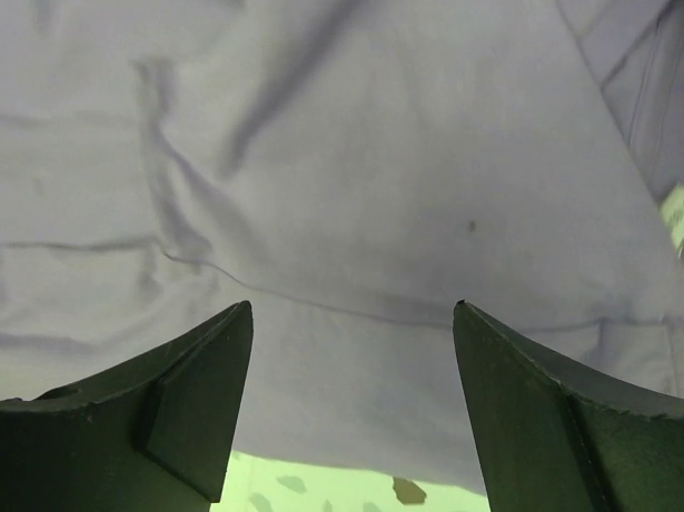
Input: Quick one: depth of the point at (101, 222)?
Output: 9.6 inches.
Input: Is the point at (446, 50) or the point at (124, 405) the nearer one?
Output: The point at (124, 405).
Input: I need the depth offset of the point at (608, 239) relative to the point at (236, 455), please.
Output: -3.0 inches.
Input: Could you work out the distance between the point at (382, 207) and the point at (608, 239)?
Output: 3.7 inches.
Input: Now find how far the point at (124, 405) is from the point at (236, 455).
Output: 8.0 inches.
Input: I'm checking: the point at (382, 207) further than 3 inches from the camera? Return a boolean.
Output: True
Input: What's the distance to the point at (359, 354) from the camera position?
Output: 8.4 inches.
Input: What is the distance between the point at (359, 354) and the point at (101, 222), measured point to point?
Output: 6.3 inches.
